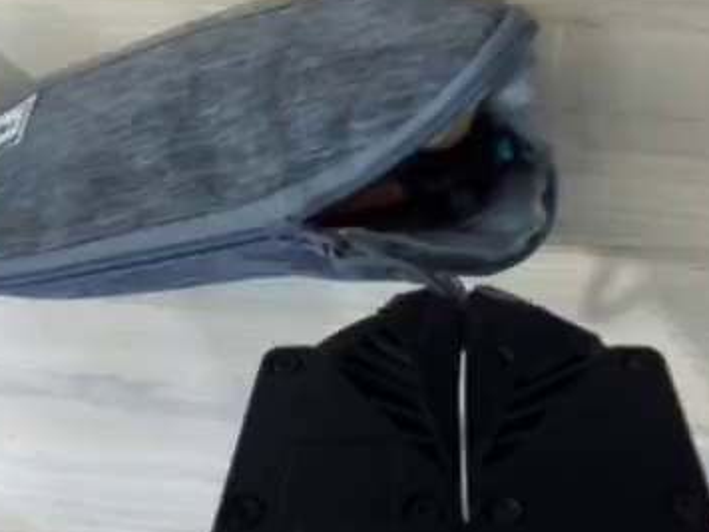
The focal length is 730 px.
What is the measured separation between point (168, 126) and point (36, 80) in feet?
0.326

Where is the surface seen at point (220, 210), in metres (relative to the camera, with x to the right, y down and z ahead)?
(-0.038, -0.016, 0.217)

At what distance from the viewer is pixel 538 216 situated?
0.748 feet

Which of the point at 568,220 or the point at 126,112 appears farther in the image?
the point at 568,220

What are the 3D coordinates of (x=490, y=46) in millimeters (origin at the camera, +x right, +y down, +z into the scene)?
(41, -66, 215)

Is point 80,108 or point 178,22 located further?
point 178,22

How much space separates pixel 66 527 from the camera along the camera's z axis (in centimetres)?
46.2

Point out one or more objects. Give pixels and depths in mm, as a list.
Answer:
- bag [243,128]: 226 mm

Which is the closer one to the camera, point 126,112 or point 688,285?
point 126,112

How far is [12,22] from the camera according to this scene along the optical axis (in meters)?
0.297

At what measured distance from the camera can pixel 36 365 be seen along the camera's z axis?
39.4 cm

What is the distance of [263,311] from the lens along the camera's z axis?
0.340m

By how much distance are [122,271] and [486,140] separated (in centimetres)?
12.1

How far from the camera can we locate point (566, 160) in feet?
0.877

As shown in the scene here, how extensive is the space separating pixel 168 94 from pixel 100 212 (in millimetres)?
43

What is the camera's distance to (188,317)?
1.160 feet

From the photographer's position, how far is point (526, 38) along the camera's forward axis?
0.219m

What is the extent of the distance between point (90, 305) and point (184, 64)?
0.159 metres
